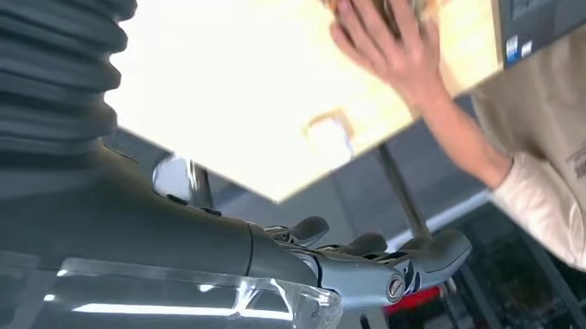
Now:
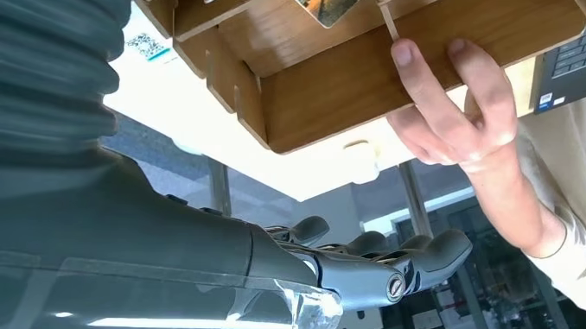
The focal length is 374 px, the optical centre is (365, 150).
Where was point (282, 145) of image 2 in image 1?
moved
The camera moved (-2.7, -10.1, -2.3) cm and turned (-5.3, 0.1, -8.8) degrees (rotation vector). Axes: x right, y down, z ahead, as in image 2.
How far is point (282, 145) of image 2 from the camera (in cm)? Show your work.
In image 1: it moved, so can't triangulate
Estimated depth ≈ 26.3 cm
